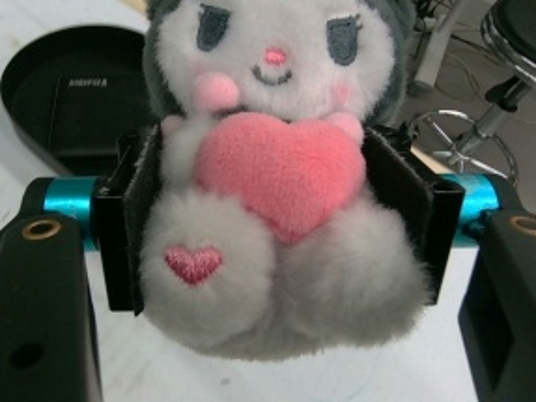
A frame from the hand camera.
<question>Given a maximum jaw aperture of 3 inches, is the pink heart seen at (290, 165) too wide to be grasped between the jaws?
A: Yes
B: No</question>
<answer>B</answer>
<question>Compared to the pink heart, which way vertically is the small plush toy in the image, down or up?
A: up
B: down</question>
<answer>B</answer>
